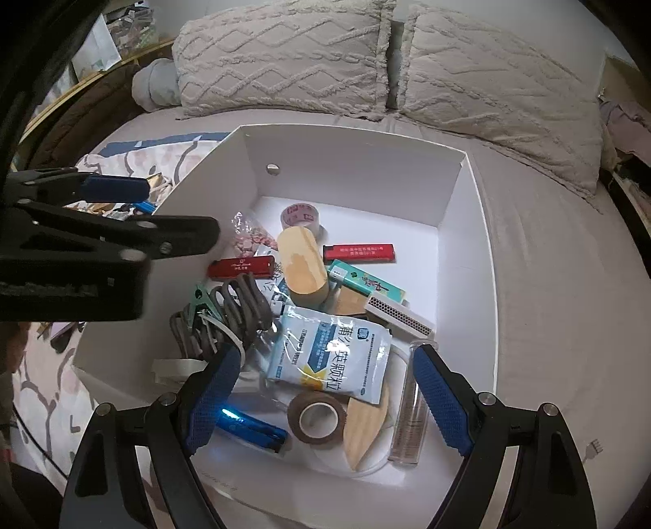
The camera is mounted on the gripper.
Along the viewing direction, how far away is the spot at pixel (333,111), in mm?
542 mm.
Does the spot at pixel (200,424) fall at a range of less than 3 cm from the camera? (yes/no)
No.
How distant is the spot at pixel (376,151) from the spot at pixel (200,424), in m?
0.271 m.
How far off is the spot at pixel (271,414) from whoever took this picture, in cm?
19.2 cm.
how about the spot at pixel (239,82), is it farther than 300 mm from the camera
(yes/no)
Yes.
